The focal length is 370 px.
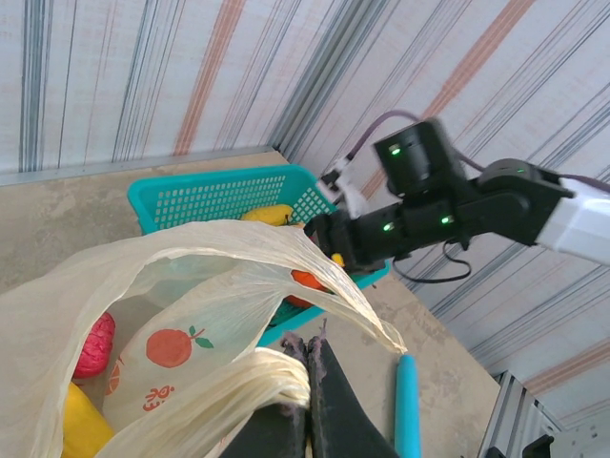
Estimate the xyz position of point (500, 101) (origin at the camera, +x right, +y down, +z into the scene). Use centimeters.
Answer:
(36.2, -22.7, 66.8)

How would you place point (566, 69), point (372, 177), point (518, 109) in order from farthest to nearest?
point (372, 177) > point (518, 109) > point (566, 69)

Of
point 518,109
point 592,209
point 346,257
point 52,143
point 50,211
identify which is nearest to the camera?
point 592,209

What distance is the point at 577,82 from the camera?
1.966ft

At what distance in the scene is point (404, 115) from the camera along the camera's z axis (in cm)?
77.0

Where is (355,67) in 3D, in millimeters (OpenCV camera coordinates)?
(120, -349, 811)

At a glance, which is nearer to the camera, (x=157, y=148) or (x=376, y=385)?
(x=376, y=385)

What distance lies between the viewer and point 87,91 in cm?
52.4

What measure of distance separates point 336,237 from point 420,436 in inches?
14.28

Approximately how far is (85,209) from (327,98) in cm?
57.3

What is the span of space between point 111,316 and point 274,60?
57.0 cm

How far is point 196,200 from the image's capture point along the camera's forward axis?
552 millimetres

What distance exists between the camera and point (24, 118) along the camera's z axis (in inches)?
19.41

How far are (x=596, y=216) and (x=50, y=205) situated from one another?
62.7 centimetres

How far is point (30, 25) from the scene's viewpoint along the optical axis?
42.3cm

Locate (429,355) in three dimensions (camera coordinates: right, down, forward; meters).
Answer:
(0.235, 0.236, 0.679)

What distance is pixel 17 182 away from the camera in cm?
51.7

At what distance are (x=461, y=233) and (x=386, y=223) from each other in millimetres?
75

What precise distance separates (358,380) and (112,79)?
577 mm

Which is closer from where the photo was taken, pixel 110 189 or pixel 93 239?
pixel 93 239

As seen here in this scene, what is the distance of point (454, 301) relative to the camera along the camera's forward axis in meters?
0.803

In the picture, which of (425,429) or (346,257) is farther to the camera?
(425,429)

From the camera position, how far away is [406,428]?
19.90 inches
